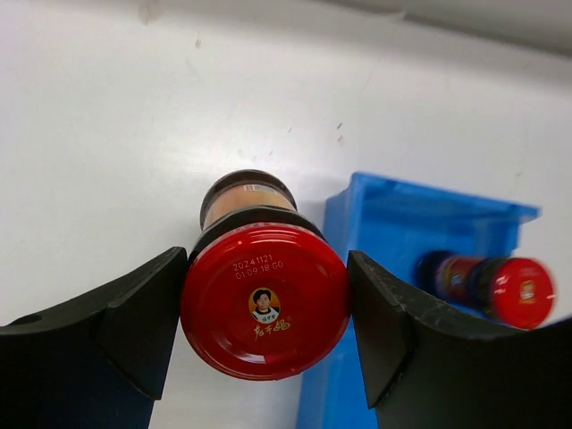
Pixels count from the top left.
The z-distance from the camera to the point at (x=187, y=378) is 389 mm.
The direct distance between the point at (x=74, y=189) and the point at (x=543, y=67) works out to 633 mm.
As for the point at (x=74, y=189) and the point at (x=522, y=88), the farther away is the point at (x=522, y=88).
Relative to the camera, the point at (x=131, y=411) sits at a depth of 96 mm.
